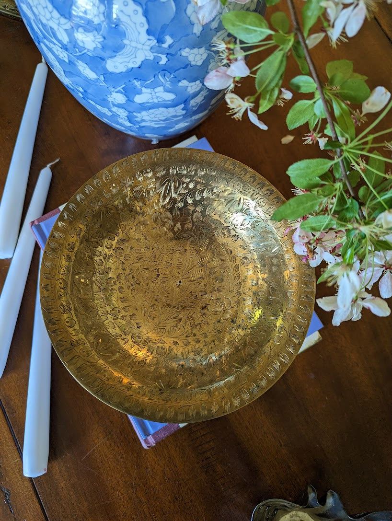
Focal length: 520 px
**Estimate the distance from the camera to the brass decorative object at pixel (176,286). I need it in cm.**
about 50.1cm

**in the picture how much farther away the spot at pixel (27,288) is than the white blossom at pixel (354,307)
I need it in cm.**
about 16.0cm

**Tell me the distance from the camera to the white taper candle at pixel (38,397). I need it in cm.**
about 50.5cm

**In three-dimensional space, how far apart are the white blossom at pixel (354,307) and the brass decorative object at pixel (176,286)? I need it in cm.**
about 18.6cm

**From this vantage point, how far off is the green leaf at pixel (296,207)? I need it in cm.**
about 34.3cm

